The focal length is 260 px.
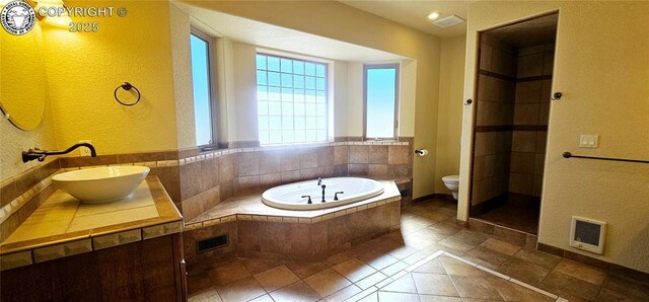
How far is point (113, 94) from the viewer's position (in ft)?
6.04

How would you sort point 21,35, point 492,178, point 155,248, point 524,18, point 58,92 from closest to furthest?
1. point 155,248
2. point 21,35
3. point 58,92
4. point 524,18
5. point 492,178

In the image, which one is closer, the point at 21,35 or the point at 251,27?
the point at 21,35

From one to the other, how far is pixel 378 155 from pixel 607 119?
7.54ft

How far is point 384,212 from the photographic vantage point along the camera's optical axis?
283 cm

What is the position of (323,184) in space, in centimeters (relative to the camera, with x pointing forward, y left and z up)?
(316, 1, -41)

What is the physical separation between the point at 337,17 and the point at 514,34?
6.46 feet

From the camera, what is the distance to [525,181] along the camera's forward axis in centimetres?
348

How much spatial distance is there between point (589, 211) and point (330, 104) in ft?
9.55

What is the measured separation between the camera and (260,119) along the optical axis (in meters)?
3.24

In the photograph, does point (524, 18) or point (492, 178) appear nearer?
point (524, 18)

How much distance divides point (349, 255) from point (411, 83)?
2473mm

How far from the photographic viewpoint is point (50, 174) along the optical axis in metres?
1.57

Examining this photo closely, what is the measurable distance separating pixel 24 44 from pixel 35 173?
26.6 inches

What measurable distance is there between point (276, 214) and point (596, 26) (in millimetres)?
2988

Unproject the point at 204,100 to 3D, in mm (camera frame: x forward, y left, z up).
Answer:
(2648, 1214, 507)

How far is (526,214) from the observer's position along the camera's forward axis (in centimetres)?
317

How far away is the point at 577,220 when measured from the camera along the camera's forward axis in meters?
2.23

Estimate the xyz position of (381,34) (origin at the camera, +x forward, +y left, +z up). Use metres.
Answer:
(3.18, -0.69, 1.41)

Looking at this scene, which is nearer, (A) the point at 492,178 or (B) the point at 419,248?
(B) the point at 419,248

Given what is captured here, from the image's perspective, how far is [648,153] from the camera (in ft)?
6.23

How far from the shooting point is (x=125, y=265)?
3.15 ft

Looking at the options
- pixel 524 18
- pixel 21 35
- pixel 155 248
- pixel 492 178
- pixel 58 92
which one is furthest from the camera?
pixel 492 178
